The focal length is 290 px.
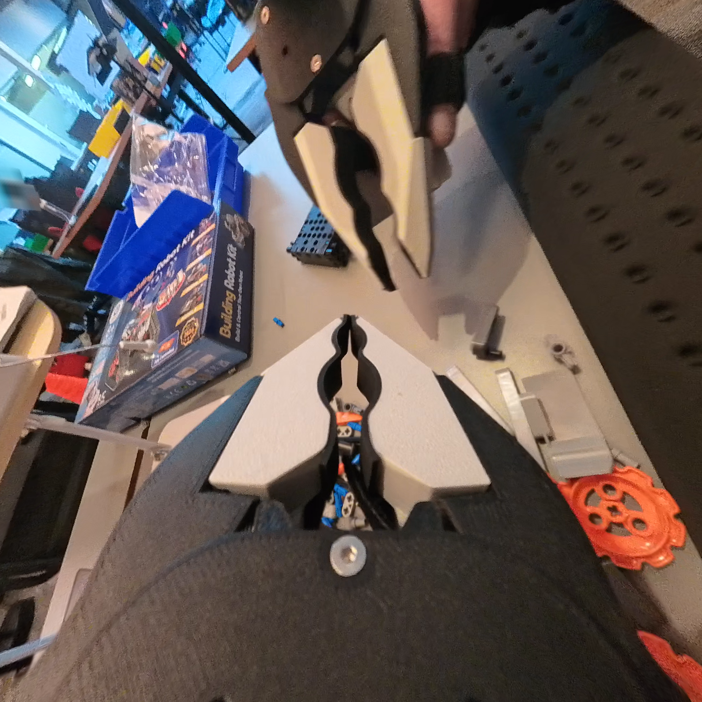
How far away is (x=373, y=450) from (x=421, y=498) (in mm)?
15

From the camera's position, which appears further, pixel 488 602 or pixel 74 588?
pixel 74 588

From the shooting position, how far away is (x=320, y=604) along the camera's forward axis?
4.4cm

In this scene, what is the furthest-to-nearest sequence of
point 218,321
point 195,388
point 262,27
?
1. point 195,388
2. point 218,321
3. point 262,27

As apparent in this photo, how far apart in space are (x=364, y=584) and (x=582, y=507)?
0.138 meters

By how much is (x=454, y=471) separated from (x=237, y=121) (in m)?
1.685

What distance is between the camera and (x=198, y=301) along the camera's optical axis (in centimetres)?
32.0

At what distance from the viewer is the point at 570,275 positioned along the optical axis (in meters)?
0.164

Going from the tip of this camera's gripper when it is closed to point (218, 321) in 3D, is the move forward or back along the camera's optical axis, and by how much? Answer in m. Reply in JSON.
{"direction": "forward", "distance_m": 0.159}

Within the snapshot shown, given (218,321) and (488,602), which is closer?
(488,602)

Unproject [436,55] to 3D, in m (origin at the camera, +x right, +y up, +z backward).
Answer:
(0.040, 0.138, -0.138)

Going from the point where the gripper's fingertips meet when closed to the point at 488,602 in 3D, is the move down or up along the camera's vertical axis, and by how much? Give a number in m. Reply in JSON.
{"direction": "down", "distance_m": 0.053}

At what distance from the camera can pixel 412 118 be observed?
12.9 centimetres

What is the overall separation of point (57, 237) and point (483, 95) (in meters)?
3.339

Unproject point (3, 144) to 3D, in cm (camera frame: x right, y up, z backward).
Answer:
(-505.4, 299.6, -428.4)

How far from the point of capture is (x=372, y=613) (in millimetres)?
43

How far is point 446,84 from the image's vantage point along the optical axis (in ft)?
0.458

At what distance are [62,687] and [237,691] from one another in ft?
0.075

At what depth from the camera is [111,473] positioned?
0.434 meters

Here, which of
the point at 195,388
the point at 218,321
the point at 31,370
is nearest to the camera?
the point at 31,370

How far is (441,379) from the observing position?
94mm

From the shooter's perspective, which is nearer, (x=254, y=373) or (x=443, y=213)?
(x=443, y=213)

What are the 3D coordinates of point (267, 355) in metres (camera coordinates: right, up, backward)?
(-0.089, -0.005, -0.317)

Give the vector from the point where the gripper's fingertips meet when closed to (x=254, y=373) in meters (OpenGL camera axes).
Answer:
(-0.104, -0.040, -0.166)

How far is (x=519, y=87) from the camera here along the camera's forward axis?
0.218 m

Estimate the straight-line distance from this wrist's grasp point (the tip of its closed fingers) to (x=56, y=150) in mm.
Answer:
7154

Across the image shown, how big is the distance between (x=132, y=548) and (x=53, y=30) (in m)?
7.575
